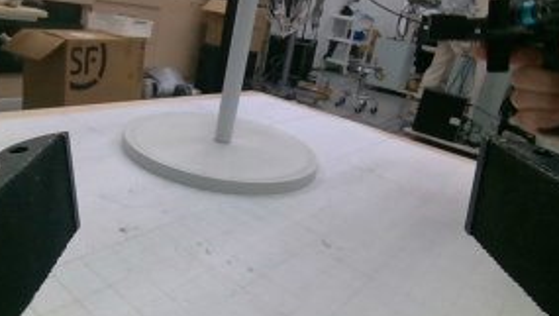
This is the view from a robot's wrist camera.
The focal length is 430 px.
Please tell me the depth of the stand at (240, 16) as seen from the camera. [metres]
0.415 m
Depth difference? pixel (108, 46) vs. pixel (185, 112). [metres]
1.251 m
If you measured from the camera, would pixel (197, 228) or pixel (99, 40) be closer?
pixel (197, 228)
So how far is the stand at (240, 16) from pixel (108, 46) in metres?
1.591 m
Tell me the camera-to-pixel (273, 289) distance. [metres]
0.263 m
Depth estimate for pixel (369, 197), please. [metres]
0.433 m
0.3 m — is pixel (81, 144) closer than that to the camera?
no
